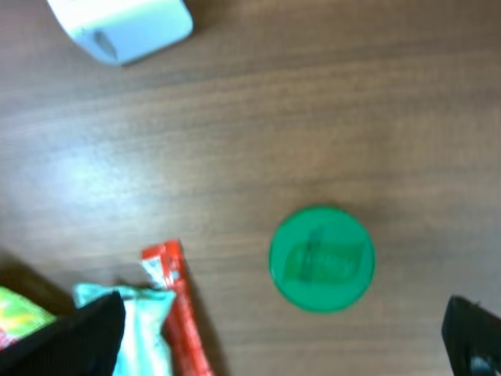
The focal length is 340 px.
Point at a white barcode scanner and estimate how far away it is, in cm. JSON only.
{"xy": [121, 29], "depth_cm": 26.0}
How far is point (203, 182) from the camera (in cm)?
29.6
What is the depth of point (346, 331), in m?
0.29
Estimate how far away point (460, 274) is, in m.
0.28
